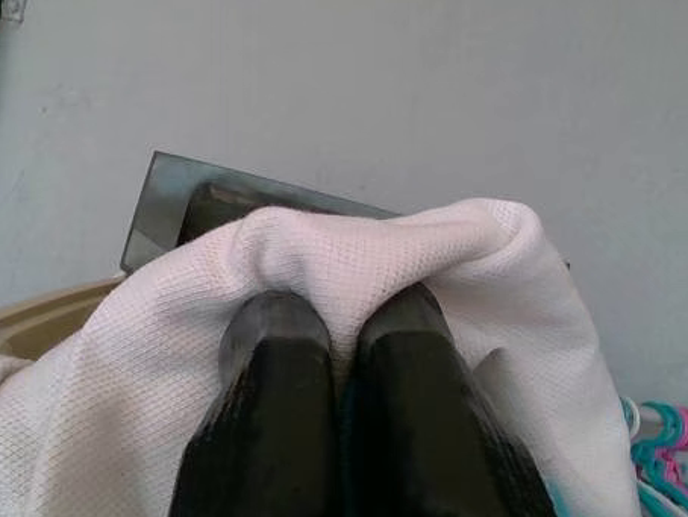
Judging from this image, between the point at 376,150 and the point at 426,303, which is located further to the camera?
the point at 376,150

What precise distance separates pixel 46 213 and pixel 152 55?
0.872 ft

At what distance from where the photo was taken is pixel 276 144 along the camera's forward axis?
0.81 meters

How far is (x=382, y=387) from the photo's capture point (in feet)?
0.23

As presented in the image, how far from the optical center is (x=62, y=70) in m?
0.83

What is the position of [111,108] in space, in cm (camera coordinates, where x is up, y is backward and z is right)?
(20.7, -82.7, -32.1)

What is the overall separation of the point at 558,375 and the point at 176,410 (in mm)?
70

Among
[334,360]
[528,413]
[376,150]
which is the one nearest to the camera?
[334,360]

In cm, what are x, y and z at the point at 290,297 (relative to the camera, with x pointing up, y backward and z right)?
(-0.5, -8.6, -0.8)

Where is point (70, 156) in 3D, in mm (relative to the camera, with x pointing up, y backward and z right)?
(143, -833, -383)

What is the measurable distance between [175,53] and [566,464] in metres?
0.81

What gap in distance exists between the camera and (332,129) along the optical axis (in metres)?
0.79

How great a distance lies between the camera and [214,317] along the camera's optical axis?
0.297 feet

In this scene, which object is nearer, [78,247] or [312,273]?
[312,273]

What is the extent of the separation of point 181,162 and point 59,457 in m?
0.57

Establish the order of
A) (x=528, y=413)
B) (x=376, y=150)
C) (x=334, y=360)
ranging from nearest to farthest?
(x=334, y=360)
(x=528, y=413)
(x=376, y=150)

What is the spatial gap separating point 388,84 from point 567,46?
0.674 feet

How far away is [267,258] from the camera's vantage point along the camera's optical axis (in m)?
0.09

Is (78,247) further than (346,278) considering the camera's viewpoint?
Yes

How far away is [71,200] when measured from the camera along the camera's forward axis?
0.83 metres

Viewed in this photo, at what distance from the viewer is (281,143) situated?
80.5cm

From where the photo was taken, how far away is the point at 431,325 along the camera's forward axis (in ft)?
0.26

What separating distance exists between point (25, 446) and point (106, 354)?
19 millimetres
